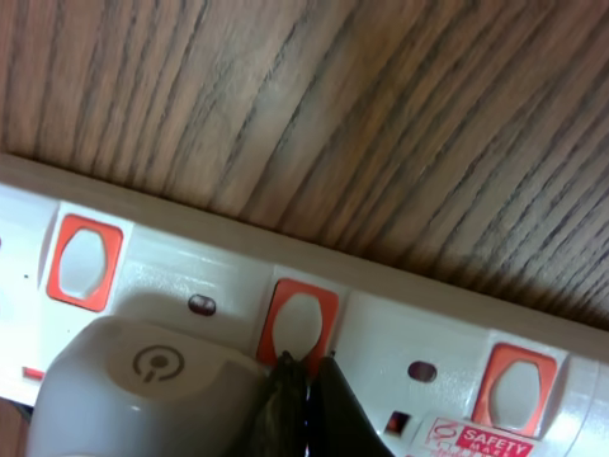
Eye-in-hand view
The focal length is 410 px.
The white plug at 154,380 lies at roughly 0.077 meters from the camera.
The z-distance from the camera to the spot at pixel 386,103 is 0.099 meters.
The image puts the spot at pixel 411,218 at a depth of 0.109 meters.
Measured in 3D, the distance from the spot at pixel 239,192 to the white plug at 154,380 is 0.053 meters.
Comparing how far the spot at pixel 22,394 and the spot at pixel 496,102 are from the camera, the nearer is the spot at pixel 496,102.
